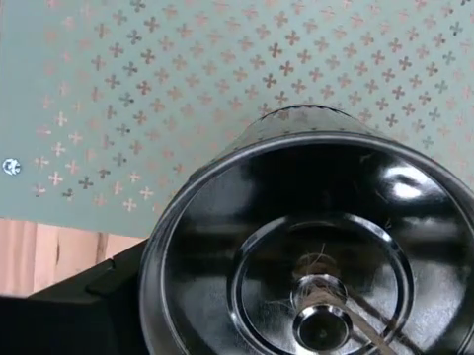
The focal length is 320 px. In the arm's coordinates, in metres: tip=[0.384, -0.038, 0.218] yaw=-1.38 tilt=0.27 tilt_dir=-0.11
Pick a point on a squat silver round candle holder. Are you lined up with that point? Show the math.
Squat silver round candle holder: pixel (325, 281)
Spot straight below the gripper: (312, 236)
Gap right in the image ~ -0.004 m
Gap up in the image ~ 0.001 m
Image right, in the arm's axes = (cos(yaw), sin(yaw)) = (cos(-1.38), sin(-1.38)) = (0.190, -0.982)
Image up, in the arm's axes = (-sin(yaw), cos(yaw)) = (0.982, 0.190)
Move = gap right * image right + gap up * image up = -0.004 * (0.190, -0.982) + 0.001 * (0.982, 0.190) = (0.000, 0.004) m
New position = tip + move = (0.384, -0.038) + (0.000, 0.004) = (0.384, -0.034) m
Length of the move = sqrt(0.000**2 + 0.004**2) = 0.004 m
Lined up (within 0.02 m)? 0.004 < 0.02, so yes
